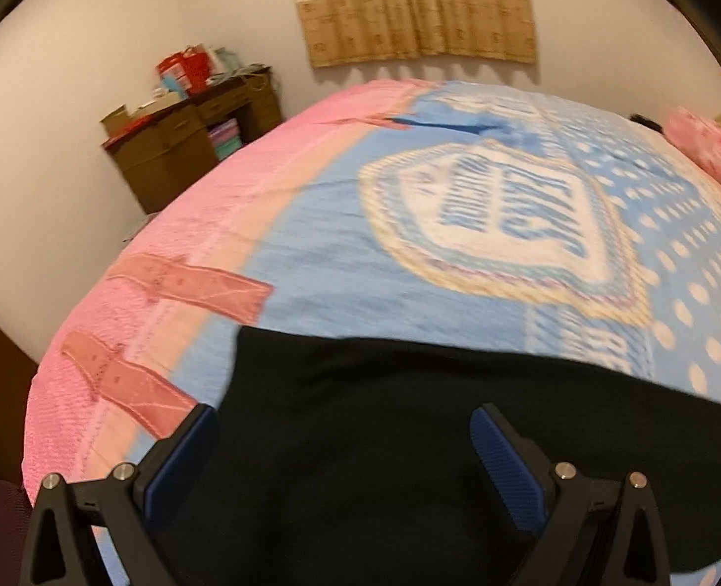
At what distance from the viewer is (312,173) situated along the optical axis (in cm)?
37.9

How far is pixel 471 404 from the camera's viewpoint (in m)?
0.163

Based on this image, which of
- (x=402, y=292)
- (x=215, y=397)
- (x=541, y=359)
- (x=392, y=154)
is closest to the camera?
(x=541, y=359)

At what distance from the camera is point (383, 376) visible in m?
0.183

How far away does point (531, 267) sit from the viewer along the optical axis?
0.239 meters

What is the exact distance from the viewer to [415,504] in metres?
0.128

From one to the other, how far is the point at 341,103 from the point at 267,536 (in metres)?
0.938

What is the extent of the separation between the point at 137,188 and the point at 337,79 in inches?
61.75

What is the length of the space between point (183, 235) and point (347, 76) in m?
2.082

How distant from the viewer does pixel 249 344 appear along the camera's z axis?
0.198 metres

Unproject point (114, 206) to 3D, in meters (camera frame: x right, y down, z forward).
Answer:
(-1.566, -0.608, 1.418)

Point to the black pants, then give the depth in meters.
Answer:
[402,417], 0.164 meters

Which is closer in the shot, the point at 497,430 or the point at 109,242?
the point at 497,430

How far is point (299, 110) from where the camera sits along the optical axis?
6.762 feet

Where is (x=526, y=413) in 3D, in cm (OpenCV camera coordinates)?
(10.0, 7.0, 15.1)

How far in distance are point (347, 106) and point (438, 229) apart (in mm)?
613

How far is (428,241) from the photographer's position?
27.7cm

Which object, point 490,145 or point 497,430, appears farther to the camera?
point 490,145
